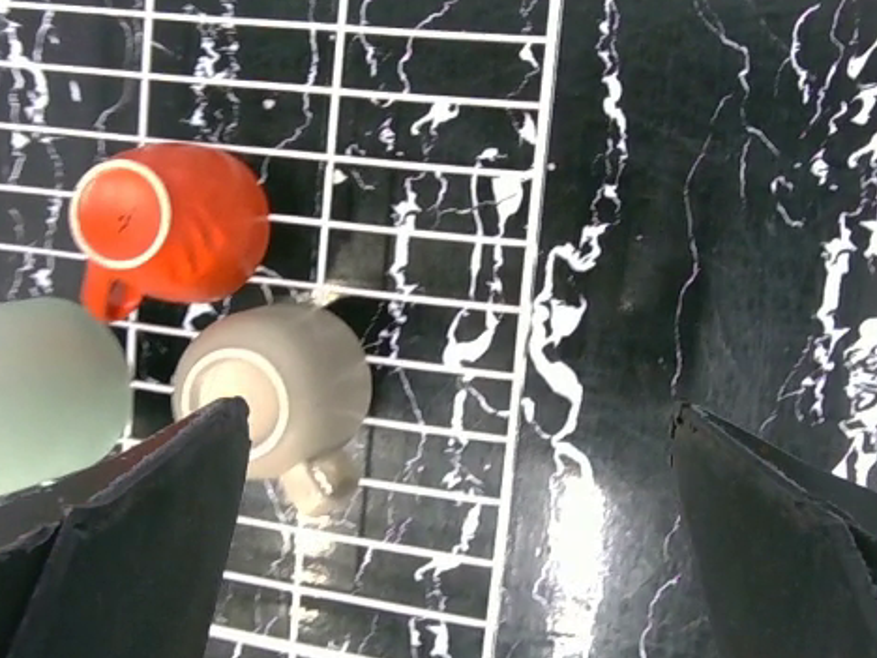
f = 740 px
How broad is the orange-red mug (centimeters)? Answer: 7.1
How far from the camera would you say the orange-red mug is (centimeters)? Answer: 25.5
